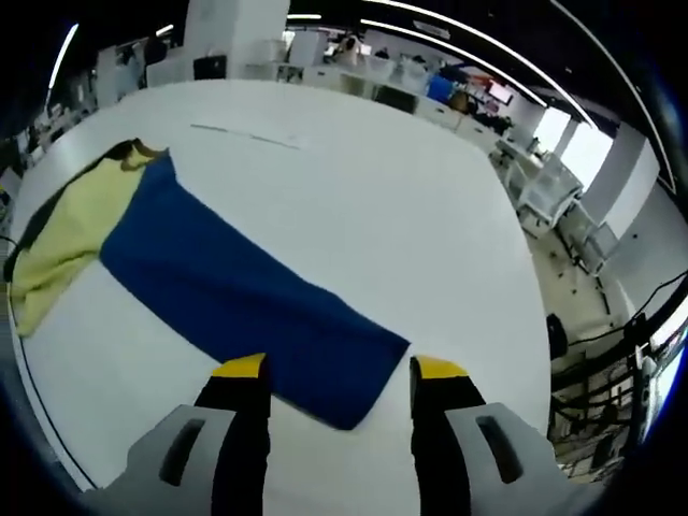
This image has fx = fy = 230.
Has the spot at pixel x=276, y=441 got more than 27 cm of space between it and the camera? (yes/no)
no
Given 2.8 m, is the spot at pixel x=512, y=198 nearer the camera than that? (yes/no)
yes
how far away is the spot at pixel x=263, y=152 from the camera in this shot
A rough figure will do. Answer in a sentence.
From the viewpoint of this photo, the spot at pixel x=263, y=152 is 32 cm away.
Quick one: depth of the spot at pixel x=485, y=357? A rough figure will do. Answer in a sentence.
Seen from the camera, the spot at pixel x=485, y=357 lies at a depth of 18 cm.
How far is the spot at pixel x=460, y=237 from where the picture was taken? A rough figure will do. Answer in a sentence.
The spot at pixel x=460, y=237 appears at a camera distance of 28 cm.
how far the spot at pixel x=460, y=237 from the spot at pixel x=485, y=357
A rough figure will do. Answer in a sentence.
A straight line from the spot at pixel x=460, y=237 to the spot at pixel x=485, y=357 would be 17 cm long.
